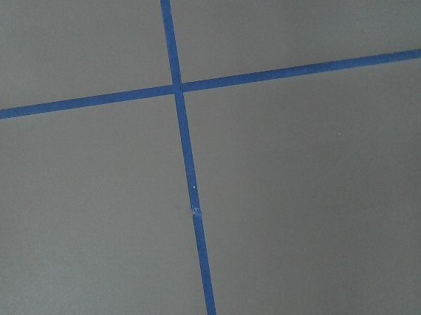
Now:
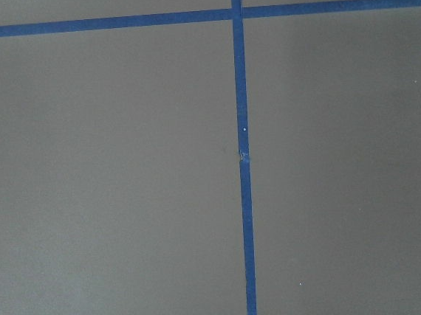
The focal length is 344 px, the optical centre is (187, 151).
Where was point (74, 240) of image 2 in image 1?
[48, 299]
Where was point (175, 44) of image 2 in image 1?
[126, 118]
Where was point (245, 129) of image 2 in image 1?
[195, 187]
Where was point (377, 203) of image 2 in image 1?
[319, 244]
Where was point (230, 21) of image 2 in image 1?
[173, 95]
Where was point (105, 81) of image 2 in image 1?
[67, 154]
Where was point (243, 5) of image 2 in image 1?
[182, 81]
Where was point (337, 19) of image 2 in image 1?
[264, 87]
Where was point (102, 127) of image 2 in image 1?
[67, 195]
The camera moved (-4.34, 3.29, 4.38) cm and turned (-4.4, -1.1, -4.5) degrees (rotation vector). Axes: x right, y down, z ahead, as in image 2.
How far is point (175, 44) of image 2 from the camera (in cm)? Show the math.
In image 1: (126, 118)
Lens distortion: small
With the camera's turn undone = (126, 118) rotated by (4.4, 1.1, 4.5) degrees = (136, 87)
Shift in y = 87 - 44 = 43 px
Pixels from centre = 87 - 151 = -64 px
Depth = (focal length · move down - pixels from centre · move ahead) / shift = (344 · 3.29 - (-64) · 4.38) / 43 = (1131.76 - (-280.32)) / 43 = 1412.08 / 43 = 32.8 cm
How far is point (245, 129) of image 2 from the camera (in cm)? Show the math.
In image 1: (195, 187)
Lens distortion: small
With the camera's turn undone = (195, 187) rotated by (4.4, 1.1, 4.5) degrees = (200, 161)
Shift in x = 200 - 245 = -45 px
Pixels from centre = 200 - 187 = 13 px
Depth = (focal length · move right - pixels from centre · move ahead) / shift = (344 · (-4.34) - 13 · 4.38) / (-45) = (-1492.96 - 56.94) / (-45) = -1549.9 / (-45) = 34.4 cm
